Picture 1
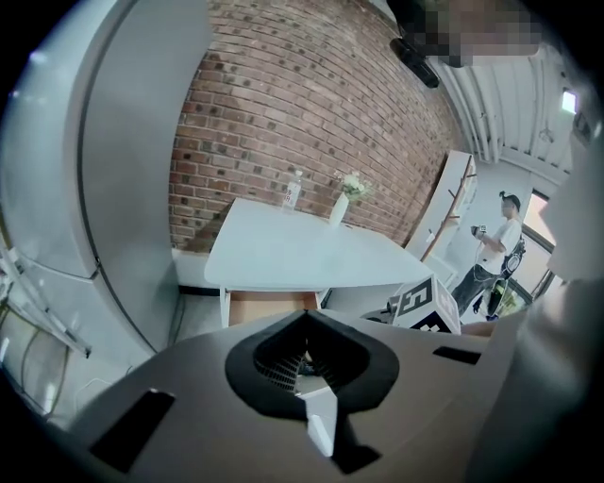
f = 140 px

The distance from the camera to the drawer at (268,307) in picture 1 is 46.5 cm.
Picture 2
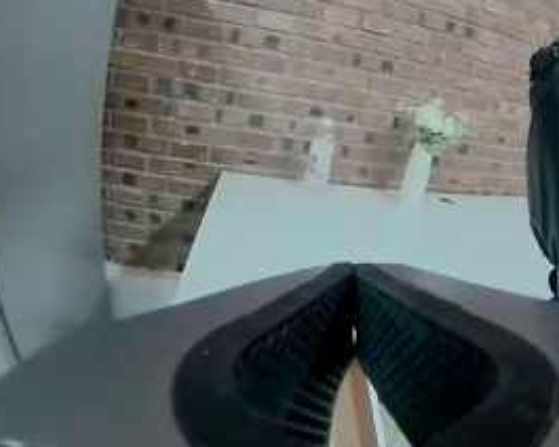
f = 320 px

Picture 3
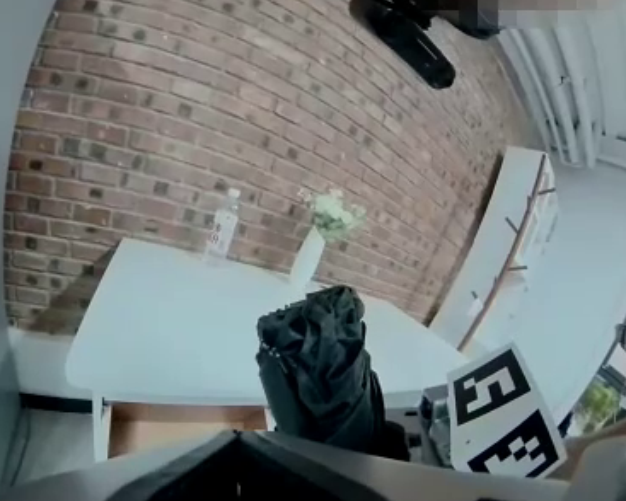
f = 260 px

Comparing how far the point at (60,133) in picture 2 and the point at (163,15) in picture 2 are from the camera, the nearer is the point at (60,133) in picture 2.
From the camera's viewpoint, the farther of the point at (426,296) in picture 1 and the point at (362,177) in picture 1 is the point at (362,177) in picture 1.
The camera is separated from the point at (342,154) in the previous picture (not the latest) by 97.2 cm.
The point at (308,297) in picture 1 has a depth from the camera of 50.3 cm.
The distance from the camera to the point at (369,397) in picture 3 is 17.2 cm.
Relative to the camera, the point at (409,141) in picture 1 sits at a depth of 85.7 cm.
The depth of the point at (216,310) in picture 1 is 84.1 cm.
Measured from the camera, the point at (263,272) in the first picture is 30.1 cm away.
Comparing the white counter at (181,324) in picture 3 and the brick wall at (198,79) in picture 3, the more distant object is the brick wall.
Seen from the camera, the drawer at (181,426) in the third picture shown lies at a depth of 36.0 cm.
